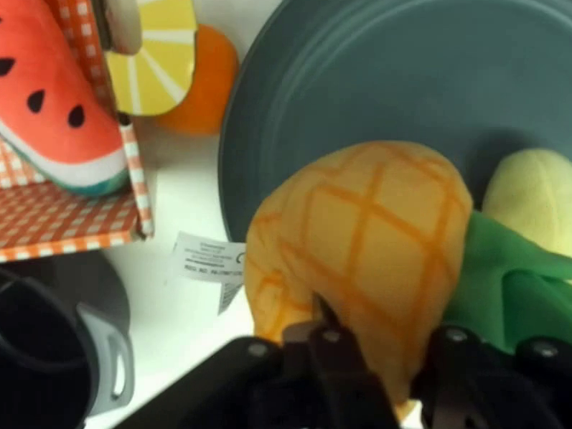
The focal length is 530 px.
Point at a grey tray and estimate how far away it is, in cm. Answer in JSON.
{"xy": [486, 72], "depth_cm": 27.4}
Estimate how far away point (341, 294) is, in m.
0.140
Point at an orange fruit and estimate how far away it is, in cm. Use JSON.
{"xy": [193, 119], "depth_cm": 25.5}
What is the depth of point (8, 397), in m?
0.314
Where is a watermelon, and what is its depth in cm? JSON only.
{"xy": [34, 97], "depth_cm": 23.8}
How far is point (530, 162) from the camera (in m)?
0.264
